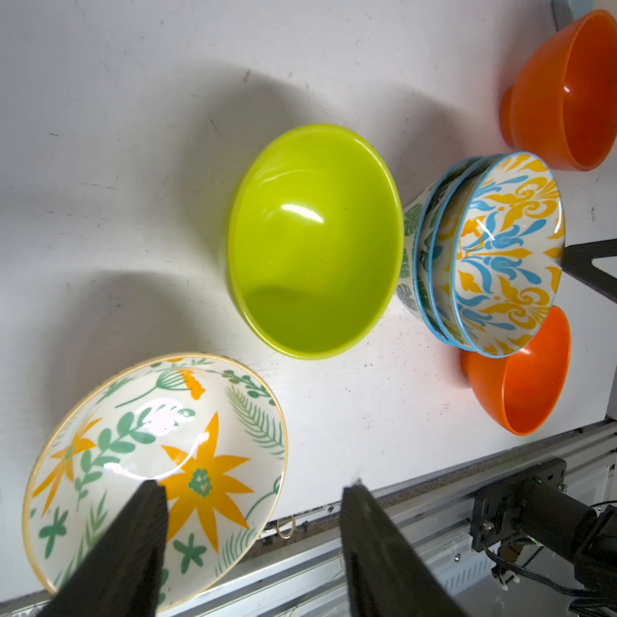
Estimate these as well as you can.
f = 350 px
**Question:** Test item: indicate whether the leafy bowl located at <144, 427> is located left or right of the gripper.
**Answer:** left

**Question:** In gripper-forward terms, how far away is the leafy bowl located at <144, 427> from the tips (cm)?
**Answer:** 8.3

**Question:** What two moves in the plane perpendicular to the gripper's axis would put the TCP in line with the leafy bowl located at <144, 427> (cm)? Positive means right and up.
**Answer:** (-6.5, -6.0)

